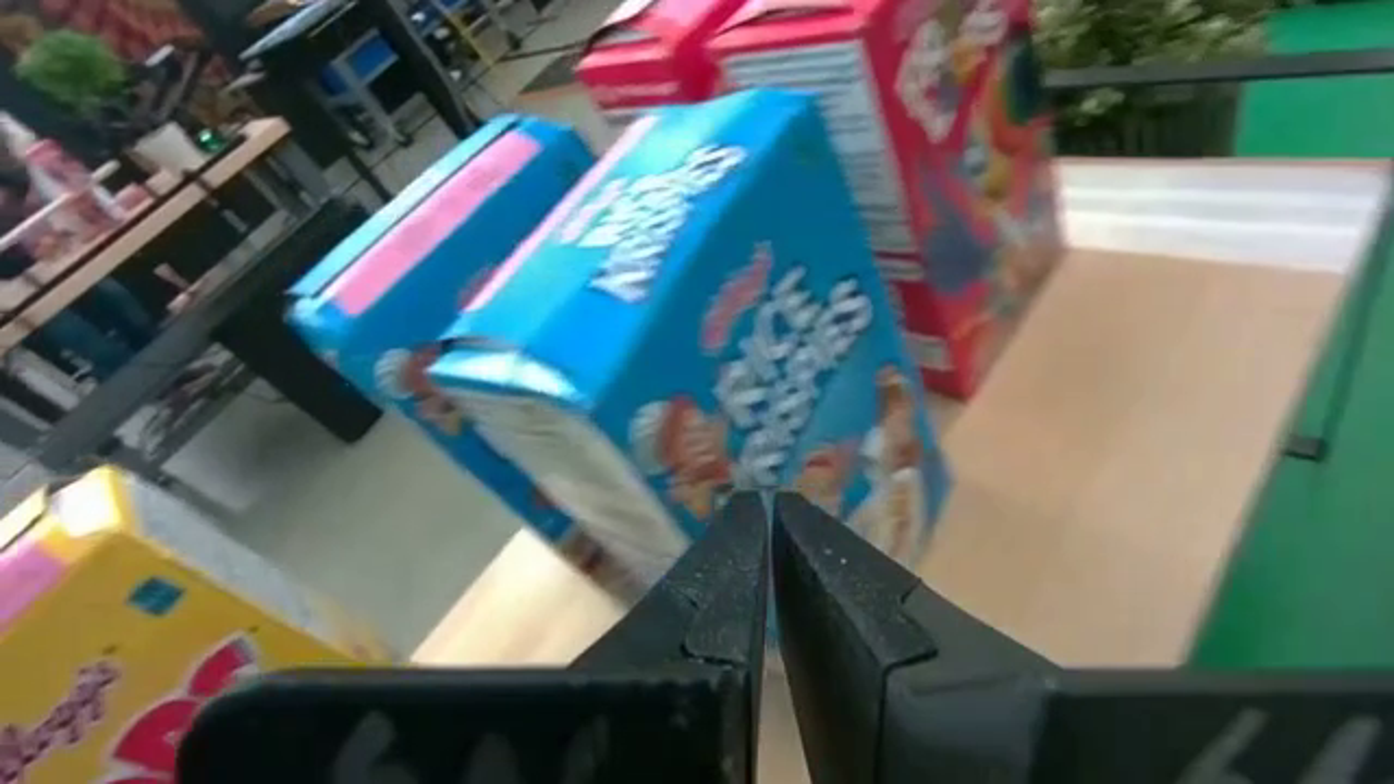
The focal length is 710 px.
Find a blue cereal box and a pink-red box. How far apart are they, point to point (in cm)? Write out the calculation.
Blue cereal box: at (676, 366), depth ≈ 10.6 cm
Pink-red box: at (918, 68), depth ≈ 15.3 cm
Offset in the image plane ≈ 8.4 cm
Depth offset = 15.3 - 10.6 = 4.7 cm
Total distance = sqrt(offset in the image plane^2 + depth offset^2) = sqrt(8.4^2 + 4.7^2) = 9.6 cm
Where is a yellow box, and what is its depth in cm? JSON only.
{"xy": [153, 610], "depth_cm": 13.3}
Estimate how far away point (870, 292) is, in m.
0.140
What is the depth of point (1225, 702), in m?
0.035
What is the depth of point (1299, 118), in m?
0.421
